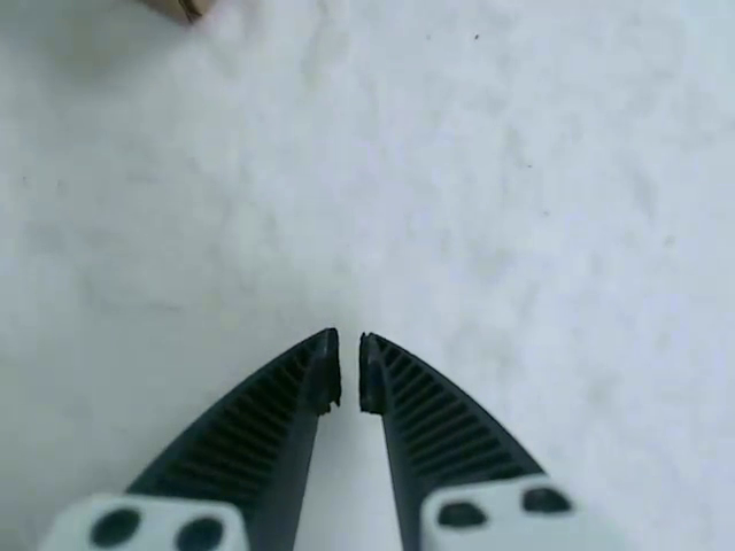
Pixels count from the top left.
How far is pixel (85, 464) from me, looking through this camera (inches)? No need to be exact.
Approx. 5 inches.

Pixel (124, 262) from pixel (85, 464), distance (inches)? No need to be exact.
Approx. 2 inches.

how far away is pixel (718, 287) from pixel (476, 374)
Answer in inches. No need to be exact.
Approx. 3 inches.

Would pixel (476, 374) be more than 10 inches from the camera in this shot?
No.

